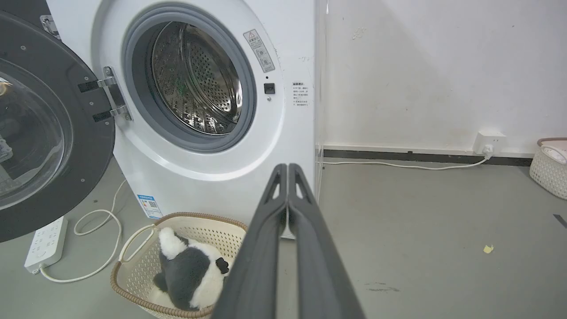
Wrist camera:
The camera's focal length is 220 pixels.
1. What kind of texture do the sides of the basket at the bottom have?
A pattern of small holes
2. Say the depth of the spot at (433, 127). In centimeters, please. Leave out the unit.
92.8
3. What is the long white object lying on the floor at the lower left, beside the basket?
It is a white power strip with a cord.
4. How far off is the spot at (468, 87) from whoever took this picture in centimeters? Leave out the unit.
82.1
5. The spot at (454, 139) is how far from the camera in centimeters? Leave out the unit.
93.1
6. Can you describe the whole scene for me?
A white front-loading washing machine stands open against a pale wall on a grey floor. In front of it is a beige basket holding a fluffy grey and white item, with a power strip and cord nearby. A dark gripper reaches in from the bottom, and part of another basket shows at the right edge.
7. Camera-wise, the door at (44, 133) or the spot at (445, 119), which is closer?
door at (44, 133)
